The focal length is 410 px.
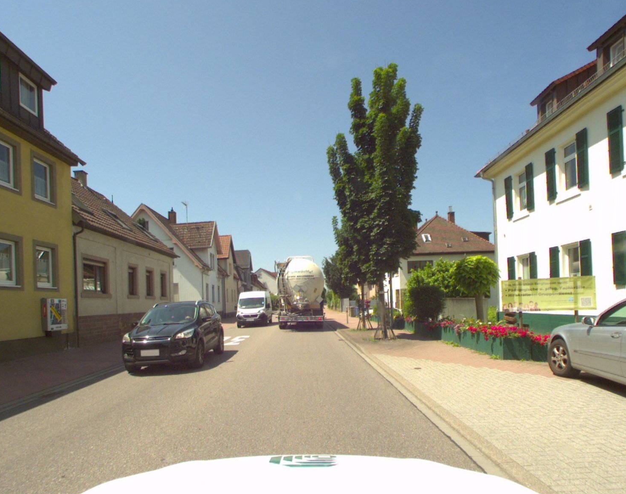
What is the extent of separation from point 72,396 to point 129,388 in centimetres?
98

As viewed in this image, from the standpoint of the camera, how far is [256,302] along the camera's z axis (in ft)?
96.3

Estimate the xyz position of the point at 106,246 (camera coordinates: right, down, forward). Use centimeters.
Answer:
(-884, 0, 1735)

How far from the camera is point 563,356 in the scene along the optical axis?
23.0ft

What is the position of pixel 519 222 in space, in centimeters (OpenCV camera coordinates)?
(899, -97, 1871)

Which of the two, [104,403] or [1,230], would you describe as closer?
[104,403]

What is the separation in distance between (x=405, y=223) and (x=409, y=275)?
29.7 meters

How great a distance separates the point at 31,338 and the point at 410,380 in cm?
1126

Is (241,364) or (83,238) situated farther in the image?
(83,238)

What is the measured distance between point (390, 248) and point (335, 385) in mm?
7112

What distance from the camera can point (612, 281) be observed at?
1294 cm

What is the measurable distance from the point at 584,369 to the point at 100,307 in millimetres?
16347

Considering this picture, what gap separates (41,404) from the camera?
6.46 metres

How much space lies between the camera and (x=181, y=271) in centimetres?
3325

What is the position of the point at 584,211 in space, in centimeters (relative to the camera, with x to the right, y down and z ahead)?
(901, -110, 1438)

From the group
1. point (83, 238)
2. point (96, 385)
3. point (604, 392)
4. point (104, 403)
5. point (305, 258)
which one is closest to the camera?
point (604, 392)

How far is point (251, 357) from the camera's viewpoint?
11060 millimetres

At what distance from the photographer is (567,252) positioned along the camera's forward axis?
50.8 ft

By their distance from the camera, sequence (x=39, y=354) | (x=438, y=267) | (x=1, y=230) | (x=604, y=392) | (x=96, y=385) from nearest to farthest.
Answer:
(x=604, y=392) → (x=96, y=385) → (x=1, y=230) → (x=39, y=354) → (x=438, y=267)

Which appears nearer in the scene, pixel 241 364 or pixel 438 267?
pixel 241 364

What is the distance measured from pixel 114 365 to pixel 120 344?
16.3 ft

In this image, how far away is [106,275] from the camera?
56.6 ft

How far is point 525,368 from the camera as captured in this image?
7.78m
